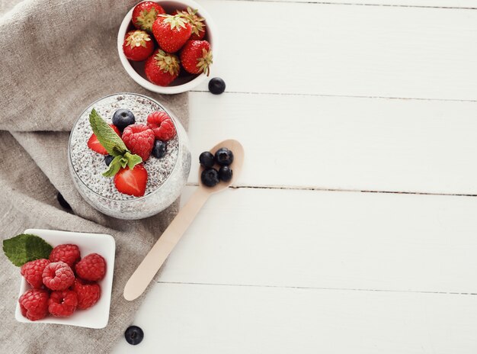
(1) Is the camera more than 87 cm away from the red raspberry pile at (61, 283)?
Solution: no
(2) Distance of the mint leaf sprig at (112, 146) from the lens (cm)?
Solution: approx. 54.5 cm
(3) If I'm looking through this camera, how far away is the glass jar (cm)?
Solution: approx. 57.5 cm
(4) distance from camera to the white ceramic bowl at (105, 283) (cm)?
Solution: approx. 59.8 cm
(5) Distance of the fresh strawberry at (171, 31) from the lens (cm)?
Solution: approx. 59.5 cm
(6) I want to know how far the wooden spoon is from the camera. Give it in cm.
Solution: approx. 63.4 cm
